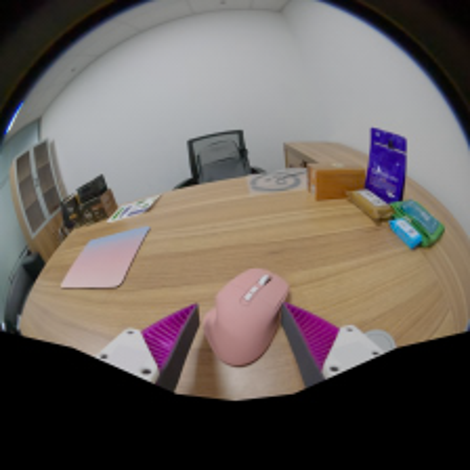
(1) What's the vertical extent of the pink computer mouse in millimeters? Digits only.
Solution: 45
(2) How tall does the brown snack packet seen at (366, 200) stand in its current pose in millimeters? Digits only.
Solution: 34
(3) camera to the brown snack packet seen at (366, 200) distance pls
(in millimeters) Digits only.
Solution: 312
